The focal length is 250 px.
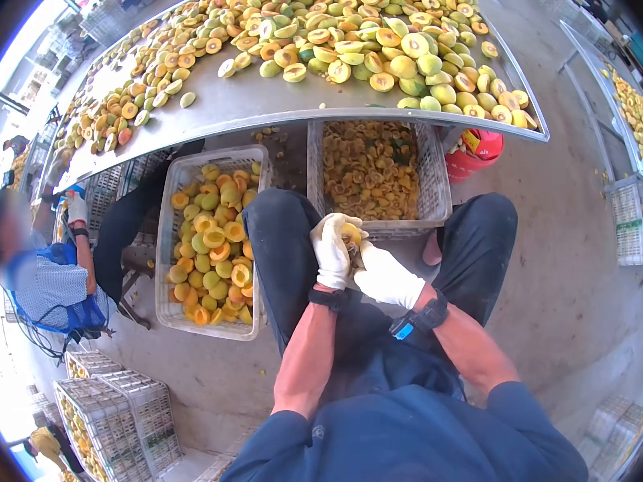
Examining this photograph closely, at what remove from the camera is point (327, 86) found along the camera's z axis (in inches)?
19.76

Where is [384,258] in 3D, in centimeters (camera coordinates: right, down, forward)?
(10.0, 2.8, 38.6)

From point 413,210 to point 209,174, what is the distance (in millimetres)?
664

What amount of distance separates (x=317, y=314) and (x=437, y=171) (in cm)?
47.7

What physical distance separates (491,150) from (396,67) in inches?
14.39

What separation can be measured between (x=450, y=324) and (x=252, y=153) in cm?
62.0

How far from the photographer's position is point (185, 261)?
0.664 meters

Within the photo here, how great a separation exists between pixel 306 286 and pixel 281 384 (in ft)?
0.552

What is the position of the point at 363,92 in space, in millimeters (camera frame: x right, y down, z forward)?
(94, -344, 491)

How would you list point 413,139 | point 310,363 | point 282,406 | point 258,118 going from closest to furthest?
1. point 282,406
2. point 310,363
3. point 258,118
4. point 413,139

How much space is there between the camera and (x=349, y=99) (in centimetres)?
49.1

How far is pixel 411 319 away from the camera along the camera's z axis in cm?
34.1

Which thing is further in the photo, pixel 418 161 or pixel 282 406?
pixel 418 161

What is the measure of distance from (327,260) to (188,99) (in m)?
0.601

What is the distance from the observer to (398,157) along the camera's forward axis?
2.447 feet

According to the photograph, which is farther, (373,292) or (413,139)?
(413,139)

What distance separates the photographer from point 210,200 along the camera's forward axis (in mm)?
664

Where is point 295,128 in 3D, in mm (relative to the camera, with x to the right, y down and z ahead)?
(-106, -446, 905)

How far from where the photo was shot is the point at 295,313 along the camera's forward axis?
39.7 cm

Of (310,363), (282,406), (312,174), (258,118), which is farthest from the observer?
(312,174)

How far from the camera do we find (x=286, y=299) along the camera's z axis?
0.392 m

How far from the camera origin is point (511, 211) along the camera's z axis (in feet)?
1.086
